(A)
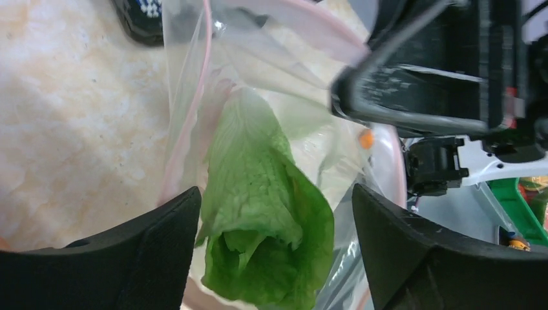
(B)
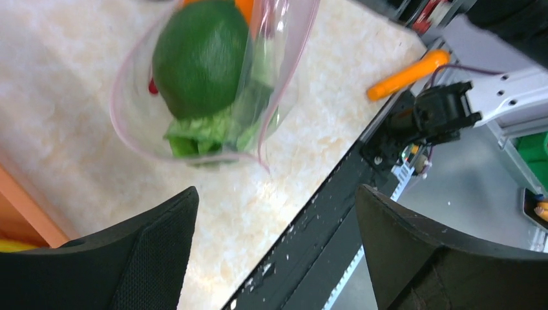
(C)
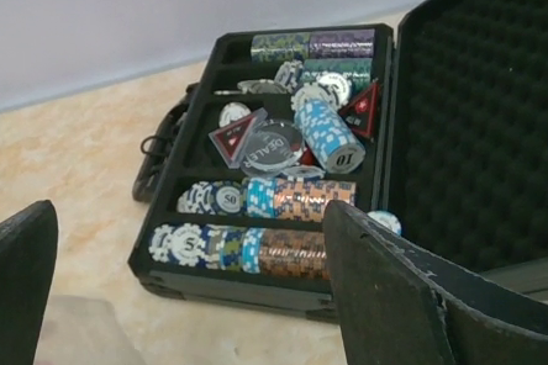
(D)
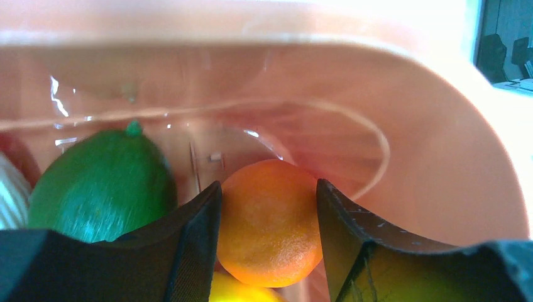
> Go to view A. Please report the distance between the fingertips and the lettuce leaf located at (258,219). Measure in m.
0.019 m
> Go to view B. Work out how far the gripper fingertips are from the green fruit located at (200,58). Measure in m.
0.095 m
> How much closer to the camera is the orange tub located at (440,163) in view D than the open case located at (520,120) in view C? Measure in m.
0.295 m
